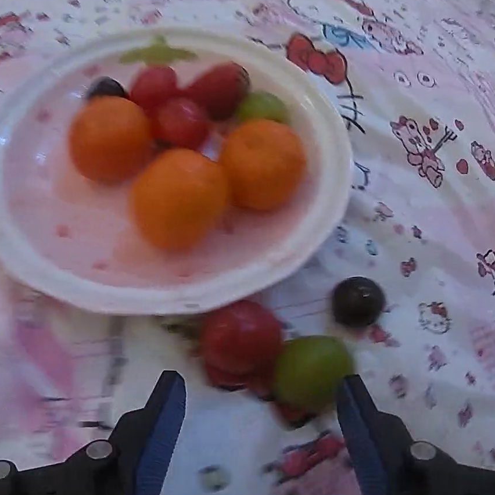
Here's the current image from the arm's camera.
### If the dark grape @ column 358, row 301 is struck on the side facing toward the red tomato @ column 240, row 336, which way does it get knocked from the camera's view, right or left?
Right

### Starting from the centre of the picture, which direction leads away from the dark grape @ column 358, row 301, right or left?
Left

